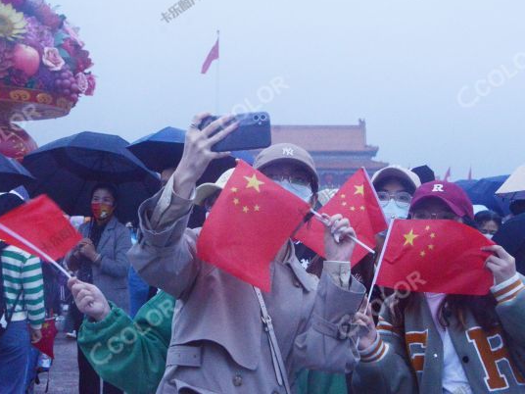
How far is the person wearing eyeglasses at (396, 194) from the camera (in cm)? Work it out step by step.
Opposite edges: (386, 166), (406, 217)
Physical span ≈ 32.2 cm
Apparent span = √((406 - 386)² + (217 - 166)²) = 55 px
Focal length ≈ 850 px
Depth = focal length × physical span / apparent span = 850 × 32.2 / 55 = 497.6 cm
